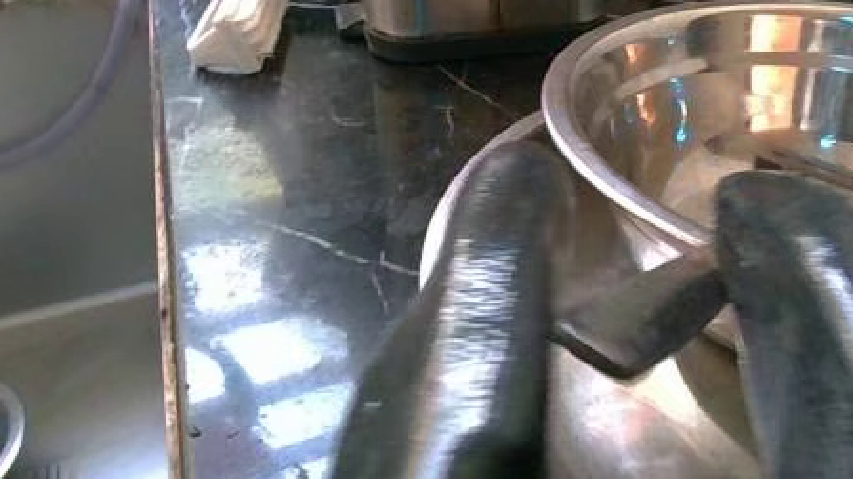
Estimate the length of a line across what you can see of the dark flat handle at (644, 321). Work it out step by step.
True size ≈ 1.1 cm
Edge pixels: (624, 281), (663, 359)
Size in the image = √((663 − 624)² + (359 − 281)²) = 87 px
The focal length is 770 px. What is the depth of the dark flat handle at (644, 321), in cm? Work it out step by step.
Distance from the camera = focal length × true size ÷ size in the image = 770 × 1.1 ÷ 87 = 9.7 cm
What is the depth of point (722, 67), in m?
0.223
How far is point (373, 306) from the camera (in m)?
0.197
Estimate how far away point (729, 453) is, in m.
0.155
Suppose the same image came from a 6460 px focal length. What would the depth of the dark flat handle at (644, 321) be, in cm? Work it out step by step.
Distance from the camera = focal length × true size ÷ size in the image = 6460 × 1.1 ÷ 87 = 81.7 cm
